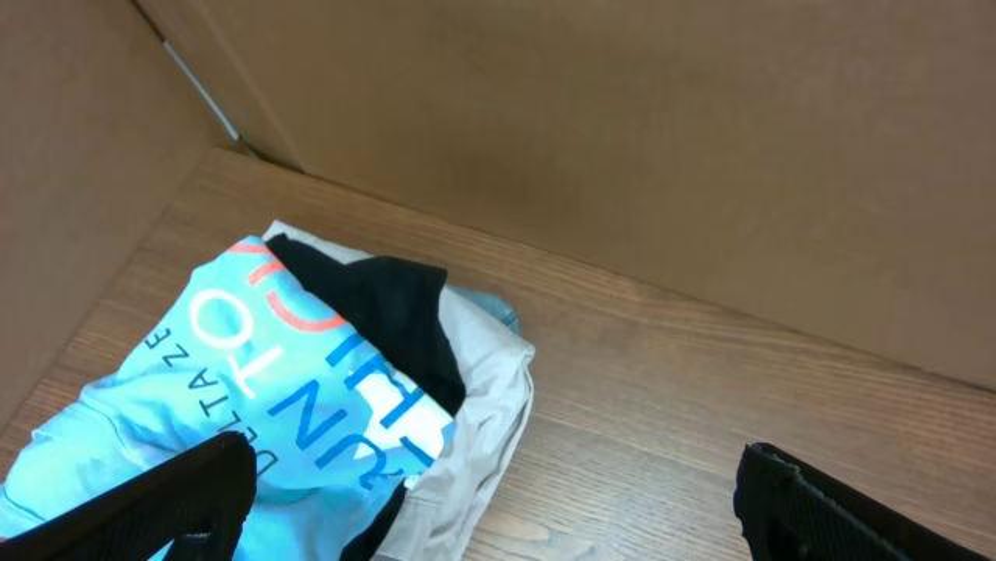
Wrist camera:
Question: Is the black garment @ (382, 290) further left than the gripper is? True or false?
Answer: True

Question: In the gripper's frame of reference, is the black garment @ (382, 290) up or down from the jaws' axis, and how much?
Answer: Down: 106 mm

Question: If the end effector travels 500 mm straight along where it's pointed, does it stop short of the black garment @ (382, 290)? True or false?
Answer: False

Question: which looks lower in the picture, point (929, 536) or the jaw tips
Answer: Point (929, 536)

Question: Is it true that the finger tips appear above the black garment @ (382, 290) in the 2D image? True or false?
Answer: False

